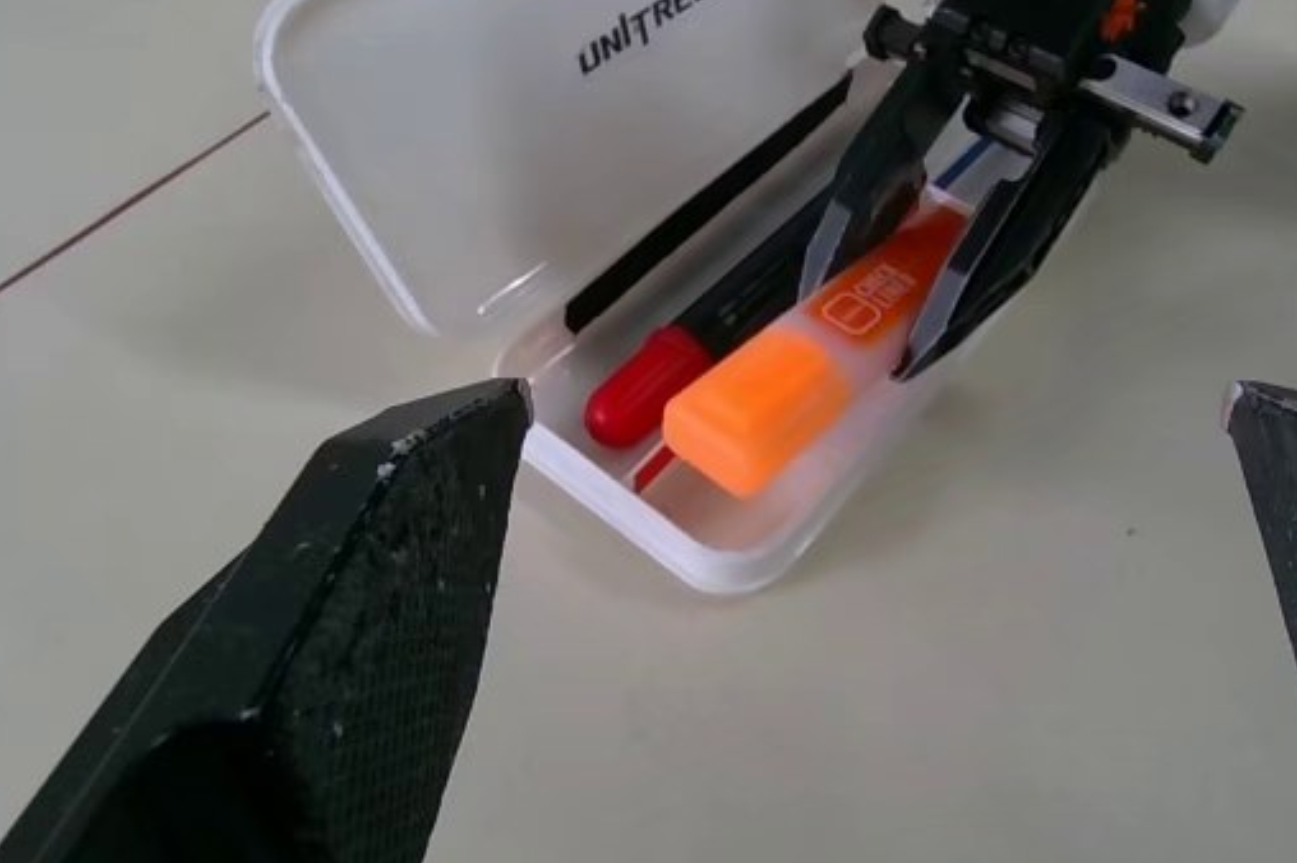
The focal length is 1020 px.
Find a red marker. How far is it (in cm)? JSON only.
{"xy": [751, 292], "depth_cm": 26.4}
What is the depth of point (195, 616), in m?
0.062
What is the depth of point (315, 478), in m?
0.071
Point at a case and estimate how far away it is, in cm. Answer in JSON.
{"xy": [519, 88], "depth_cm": 24.8}
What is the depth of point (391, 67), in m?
0.223
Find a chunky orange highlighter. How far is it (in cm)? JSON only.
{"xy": [787, 386], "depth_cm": 21.6}
